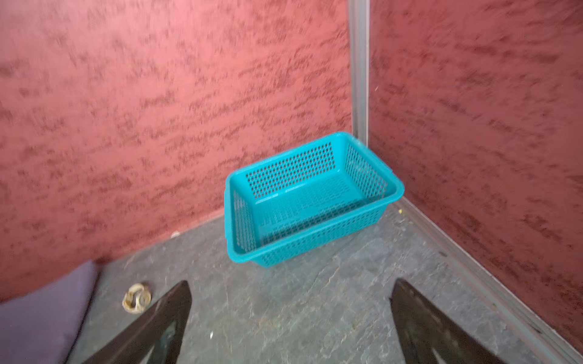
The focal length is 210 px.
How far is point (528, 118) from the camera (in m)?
0.26
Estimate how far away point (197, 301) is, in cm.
43.2
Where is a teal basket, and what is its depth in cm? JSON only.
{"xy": [320, 191], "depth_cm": 56.7}
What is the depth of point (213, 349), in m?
0.36
